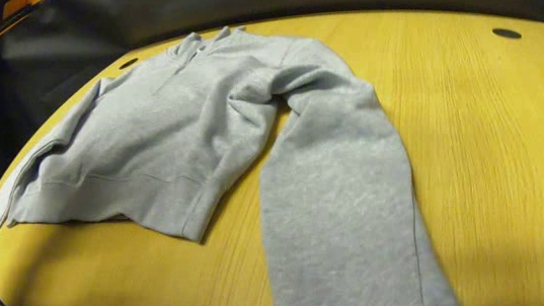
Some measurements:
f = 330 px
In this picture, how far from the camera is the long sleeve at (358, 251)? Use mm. Approximately 201 millimetres.
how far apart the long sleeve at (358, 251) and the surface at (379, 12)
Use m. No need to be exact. It's about 0.62 metres.
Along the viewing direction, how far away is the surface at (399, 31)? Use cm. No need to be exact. I'd say 51 centimetres.
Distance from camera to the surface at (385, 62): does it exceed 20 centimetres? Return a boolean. True
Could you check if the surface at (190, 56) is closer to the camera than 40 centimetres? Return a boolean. False
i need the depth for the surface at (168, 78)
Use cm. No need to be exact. Depth: 55 centimetres.
